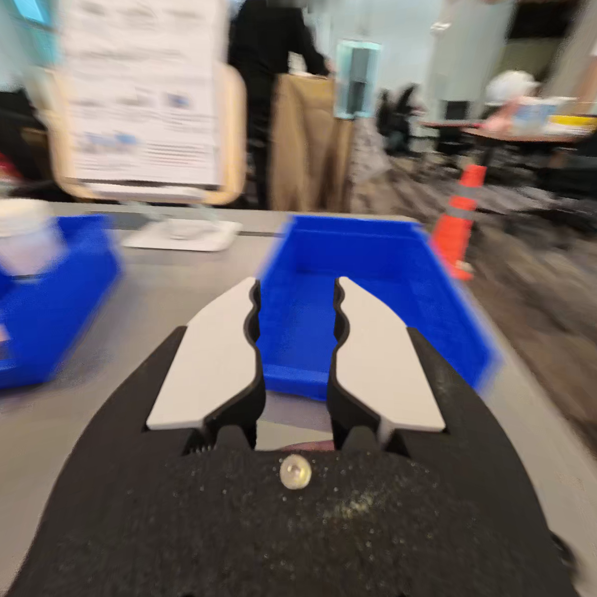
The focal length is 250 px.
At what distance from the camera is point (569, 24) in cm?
440.0

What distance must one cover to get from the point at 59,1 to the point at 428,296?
0.790 metres

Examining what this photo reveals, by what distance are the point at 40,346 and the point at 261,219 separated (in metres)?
0.529

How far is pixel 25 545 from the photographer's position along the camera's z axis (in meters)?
0.185

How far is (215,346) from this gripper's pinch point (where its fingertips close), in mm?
71

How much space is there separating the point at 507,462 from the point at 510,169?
5.774 m

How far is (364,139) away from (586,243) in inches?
84.60

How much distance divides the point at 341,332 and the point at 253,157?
1915 millimetres

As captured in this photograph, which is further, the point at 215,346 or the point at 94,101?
the point at 94,101

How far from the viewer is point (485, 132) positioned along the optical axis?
207.3cm

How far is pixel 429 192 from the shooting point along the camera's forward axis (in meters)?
3.406

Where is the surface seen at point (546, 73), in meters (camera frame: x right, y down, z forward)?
(4.393, -3.985, 4.443)

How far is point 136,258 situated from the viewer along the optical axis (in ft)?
1.716

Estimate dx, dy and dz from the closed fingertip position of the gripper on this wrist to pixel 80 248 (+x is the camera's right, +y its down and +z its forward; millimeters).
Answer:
(-311, -61, 215)

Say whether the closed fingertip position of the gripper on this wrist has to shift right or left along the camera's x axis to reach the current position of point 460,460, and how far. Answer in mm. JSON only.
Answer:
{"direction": "right", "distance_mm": 36}

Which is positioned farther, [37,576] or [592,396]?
[592,396]

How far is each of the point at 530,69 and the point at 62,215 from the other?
290.77 inches

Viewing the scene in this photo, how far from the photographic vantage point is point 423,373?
2.93 inches

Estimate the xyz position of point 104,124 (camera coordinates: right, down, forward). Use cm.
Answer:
(-35.0, -31.4, 45.1)

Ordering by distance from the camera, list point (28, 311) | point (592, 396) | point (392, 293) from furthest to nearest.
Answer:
point (592, 396)
point (392, 293)
point (28, 311)

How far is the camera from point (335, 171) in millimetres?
1564

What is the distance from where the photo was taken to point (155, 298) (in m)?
0.419

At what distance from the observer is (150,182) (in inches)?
18.08

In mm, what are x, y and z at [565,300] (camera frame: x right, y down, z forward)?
(1674, 11, 1573)

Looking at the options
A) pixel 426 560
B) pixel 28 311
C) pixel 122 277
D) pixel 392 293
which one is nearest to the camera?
pixel 426 560

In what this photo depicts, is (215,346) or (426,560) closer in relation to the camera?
(426,560)

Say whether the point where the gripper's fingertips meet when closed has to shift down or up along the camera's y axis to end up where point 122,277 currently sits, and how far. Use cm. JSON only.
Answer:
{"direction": "up", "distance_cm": 3.0}
